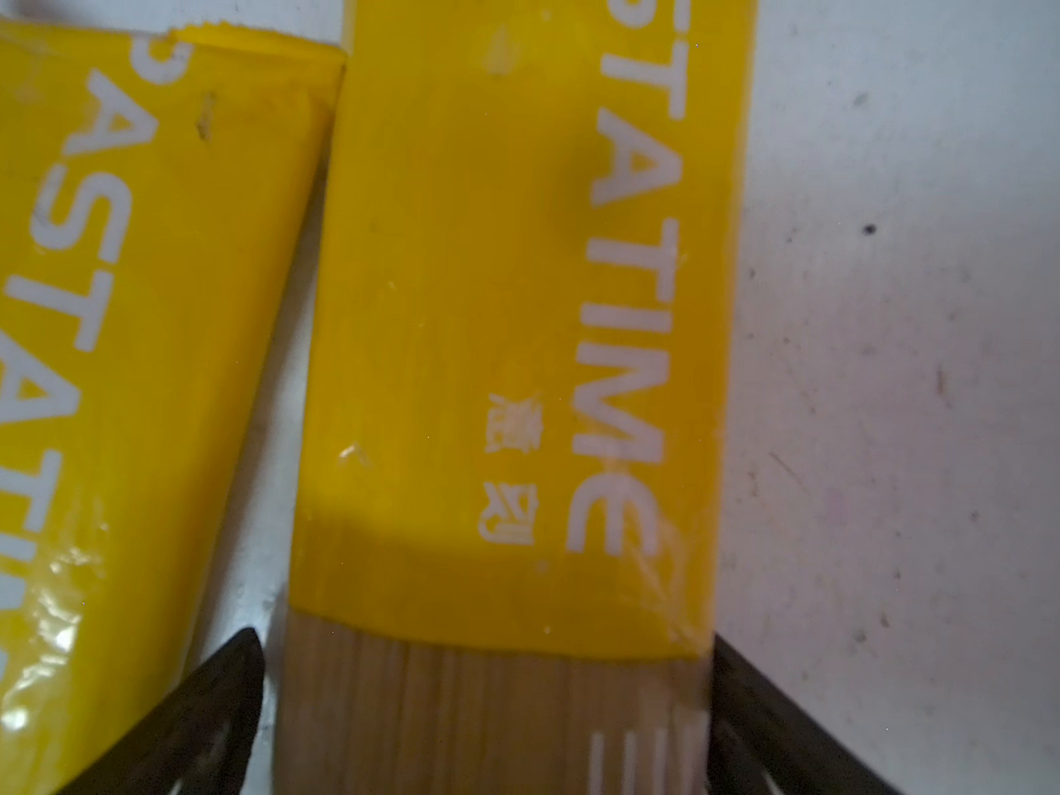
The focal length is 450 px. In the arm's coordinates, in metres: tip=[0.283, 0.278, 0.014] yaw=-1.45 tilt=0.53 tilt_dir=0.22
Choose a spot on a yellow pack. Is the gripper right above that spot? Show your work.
Yellow pack: pixel (510, 501)
Spot straight below the gripper: (459, 650)
Offset right in the image ≈ 0.010 m
Offset up in the image ≈ 0.033 m
Image right, in the arm's axes = (cos(yaw), sin(yaw)) = (cos(-1.45), sin(-1.45)) = (0.121, -0.993)
Image up, in the arm's axes = (-sin(yaw), cos(yaw)) = (0.993, 0.121)
Move = offset right × image right + offset up × image up = 0.010 × (0.121, -0.993) + 0.033 × (0.993, 0.121) = (0.034, -0.006) m
Goal = tip + move = (0.283, 0.278) + (0.034, -0.006) = (0.317, 0.272) m
Length of the move = √(0.034² + (-0.006)²) = 0.035 m
Lined up (within 0.02 m)? 0.035 ≥ 0.02, so no
